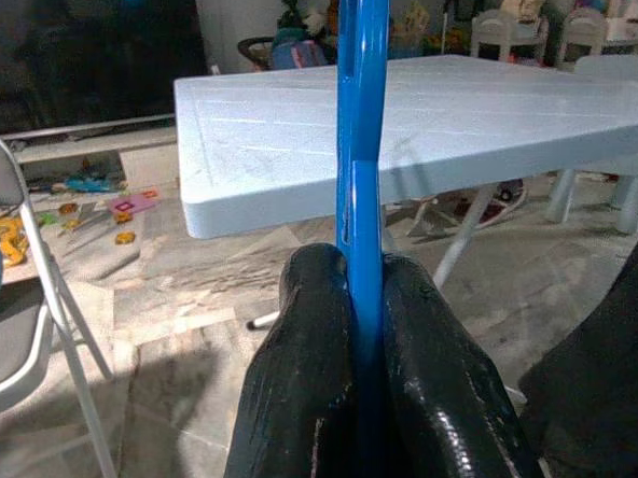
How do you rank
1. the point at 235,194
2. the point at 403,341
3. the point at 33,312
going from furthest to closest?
the point at 33,312, the point at 235,194, the point at 403,341

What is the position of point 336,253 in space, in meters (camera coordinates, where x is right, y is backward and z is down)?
(0.004, -0.088, 0.003)

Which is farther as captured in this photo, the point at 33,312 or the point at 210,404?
the point at 210,404

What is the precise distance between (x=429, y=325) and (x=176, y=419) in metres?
1.099

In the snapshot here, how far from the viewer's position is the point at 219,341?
1.250 m

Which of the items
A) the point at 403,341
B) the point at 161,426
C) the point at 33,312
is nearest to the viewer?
the point at 403,341

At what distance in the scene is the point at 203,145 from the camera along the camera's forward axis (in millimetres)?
507

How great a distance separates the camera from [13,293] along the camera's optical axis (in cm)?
82.8

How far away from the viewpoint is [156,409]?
1.053 m

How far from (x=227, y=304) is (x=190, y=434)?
470 mm

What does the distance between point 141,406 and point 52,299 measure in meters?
0.401

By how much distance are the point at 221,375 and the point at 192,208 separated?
84.8 centimetres

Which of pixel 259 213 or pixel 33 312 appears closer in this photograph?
pixel 259 213

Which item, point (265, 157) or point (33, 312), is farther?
point (33, 312)

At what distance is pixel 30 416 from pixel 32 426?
0.129 feet

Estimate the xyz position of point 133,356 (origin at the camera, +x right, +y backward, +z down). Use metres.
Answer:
(-0.508, -1.209, 0.323)

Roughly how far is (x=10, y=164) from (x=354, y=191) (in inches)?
36.14

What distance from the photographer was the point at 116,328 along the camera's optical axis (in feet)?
4.314

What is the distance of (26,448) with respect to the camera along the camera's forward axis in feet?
3.220

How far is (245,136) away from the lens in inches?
21.06

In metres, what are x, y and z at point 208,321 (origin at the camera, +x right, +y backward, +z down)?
(-0.331, -1.327, 0.247)

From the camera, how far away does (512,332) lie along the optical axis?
1.214m

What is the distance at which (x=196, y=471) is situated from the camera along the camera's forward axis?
91.4cm
